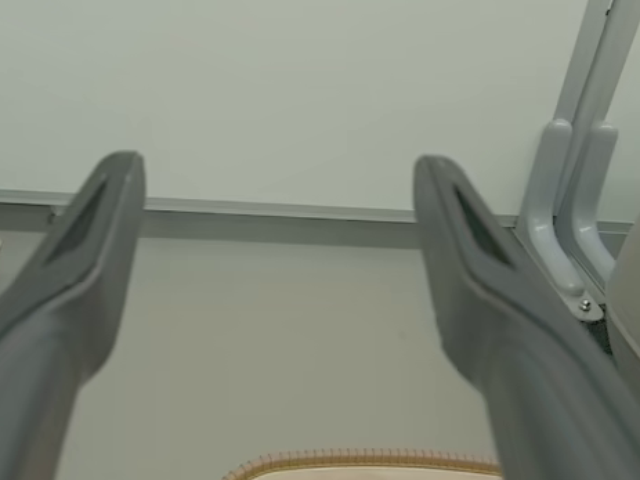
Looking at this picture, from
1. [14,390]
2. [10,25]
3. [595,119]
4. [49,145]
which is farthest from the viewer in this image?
[595,119]

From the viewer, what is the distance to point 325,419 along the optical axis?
2.533 ft

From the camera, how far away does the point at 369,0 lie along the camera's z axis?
2.664 feet

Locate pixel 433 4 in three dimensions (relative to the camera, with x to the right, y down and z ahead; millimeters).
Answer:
(141, -293, 826)

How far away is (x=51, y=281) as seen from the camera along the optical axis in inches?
3.06

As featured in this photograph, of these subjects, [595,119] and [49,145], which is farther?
[595,119]

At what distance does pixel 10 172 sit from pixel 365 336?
51.7 cm

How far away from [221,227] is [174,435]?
0.376 metres

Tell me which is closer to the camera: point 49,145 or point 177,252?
point 49,145

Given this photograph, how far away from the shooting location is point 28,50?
784 mm

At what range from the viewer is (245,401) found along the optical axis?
773mm

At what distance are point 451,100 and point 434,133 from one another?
0.051 meters

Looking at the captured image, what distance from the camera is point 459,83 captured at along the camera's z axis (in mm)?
895

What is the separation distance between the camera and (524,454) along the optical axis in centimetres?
7.4

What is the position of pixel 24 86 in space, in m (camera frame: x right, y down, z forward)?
(-0.375, -0.193, 0.810)

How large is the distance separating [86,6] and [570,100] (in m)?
0.649

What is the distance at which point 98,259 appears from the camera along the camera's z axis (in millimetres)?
82

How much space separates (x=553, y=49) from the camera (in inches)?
34.87

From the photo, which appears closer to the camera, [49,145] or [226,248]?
[49,145]

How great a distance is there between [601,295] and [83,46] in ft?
2.443

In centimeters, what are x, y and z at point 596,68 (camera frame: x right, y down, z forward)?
(36.7, -23.0, 91.1)

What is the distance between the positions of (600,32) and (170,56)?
55.8 centimetres

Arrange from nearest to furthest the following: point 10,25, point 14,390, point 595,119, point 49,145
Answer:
point 14,390 → point 10,25 → point 49,145 → point 595,119
